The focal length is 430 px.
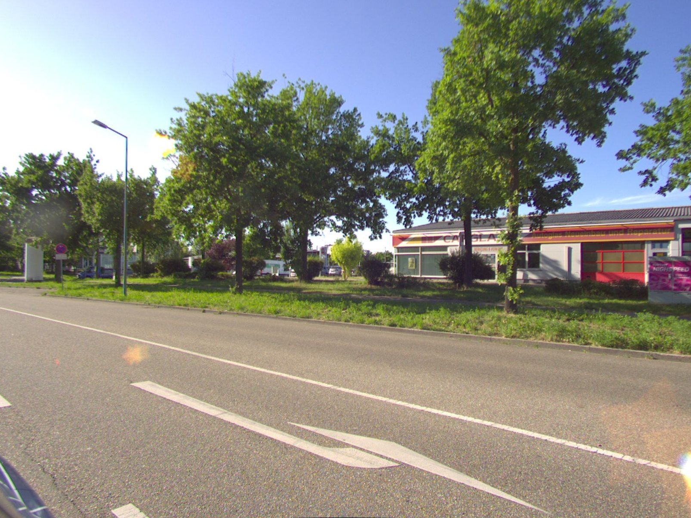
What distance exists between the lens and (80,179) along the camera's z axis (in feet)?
108

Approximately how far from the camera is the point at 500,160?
11.8 metres

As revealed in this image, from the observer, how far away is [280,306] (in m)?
15.9

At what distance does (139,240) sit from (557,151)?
114 ft

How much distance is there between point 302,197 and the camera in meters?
20.1

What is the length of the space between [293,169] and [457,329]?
37.9ft

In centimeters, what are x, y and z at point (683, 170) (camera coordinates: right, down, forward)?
(1100, -279, 1402)

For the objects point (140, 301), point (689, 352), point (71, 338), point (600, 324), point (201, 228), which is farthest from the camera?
point (201, 228)

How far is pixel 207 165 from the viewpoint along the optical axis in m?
16.8

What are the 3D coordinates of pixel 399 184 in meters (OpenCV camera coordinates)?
(2.63, -3.49, 20.90)

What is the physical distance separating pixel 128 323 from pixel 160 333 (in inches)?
112

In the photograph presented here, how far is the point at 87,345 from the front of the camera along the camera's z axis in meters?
8.45

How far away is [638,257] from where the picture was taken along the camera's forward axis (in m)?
26.5

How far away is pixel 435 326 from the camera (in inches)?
432

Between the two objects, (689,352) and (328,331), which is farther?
(328,331)

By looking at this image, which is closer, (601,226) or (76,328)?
(76,328)

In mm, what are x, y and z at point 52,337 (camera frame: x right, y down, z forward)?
(-6586, 1709, 9667)

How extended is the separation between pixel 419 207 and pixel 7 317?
16953 mm

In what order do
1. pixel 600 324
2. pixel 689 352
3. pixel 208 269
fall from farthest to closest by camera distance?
pixel 208 269
pixel 600 324
pixel 689 352

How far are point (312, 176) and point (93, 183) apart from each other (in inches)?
672

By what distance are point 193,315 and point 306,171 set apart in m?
7.75

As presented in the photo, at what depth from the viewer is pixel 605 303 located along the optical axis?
1569 centimetres

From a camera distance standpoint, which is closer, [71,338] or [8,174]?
[71,338]
